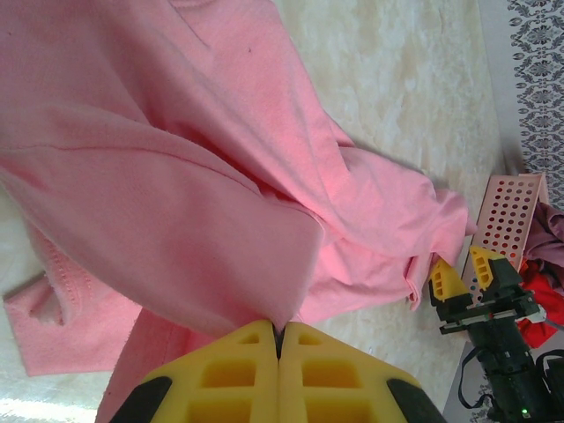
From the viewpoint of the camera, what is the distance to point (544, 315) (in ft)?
1.341

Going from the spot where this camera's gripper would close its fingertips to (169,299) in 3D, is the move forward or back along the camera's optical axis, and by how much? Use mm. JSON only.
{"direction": "forward", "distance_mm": 20}

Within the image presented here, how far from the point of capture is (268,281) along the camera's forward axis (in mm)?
115

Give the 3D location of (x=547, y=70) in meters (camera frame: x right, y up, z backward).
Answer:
(0.410, 0.218, -0.518)

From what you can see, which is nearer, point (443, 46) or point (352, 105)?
point (352, 105)

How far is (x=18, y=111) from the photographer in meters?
0.133

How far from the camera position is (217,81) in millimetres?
191

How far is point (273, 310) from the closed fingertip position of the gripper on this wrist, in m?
0.009

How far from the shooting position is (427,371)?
0.583 m

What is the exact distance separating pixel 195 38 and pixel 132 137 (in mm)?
67

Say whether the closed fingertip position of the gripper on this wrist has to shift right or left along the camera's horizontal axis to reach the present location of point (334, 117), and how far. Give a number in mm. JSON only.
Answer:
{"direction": "right", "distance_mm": 48}

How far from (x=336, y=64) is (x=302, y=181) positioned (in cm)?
11.4

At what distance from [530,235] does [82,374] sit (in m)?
0.682

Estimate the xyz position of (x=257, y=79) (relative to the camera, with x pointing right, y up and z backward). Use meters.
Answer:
(-0.011, 0.080, -0.204)

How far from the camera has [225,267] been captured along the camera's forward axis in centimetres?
11.7

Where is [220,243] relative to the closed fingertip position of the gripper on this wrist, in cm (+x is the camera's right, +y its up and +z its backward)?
(-2.1, 2.4, -3.0)

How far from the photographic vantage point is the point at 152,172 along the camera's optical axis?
5.66 inches

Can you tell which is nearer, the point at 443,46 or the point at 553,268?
the point at 443,46

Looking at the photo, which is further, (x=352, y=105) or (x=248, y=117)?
(x=352, y=105)

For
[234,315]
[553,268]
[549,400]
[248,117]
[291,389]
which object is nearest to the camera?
[291,389]

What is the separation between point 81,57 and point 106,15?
0.072 ft

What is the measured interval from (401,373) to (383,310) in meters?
0.378

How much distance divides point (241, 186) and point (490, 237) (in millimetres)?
599

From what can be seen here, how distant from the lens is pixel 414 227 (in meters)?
0.400

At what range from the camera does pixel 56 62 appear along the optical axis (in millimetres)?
144

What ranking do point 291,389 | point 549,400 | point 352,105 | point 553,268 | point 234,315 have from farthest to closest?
point 553,268 → point 549,400 → point 352,105 → point 234,315 → point 291,389

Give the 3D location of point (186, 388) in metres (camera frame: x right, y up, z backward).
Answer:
(-0.016, -0.031, -0.061)
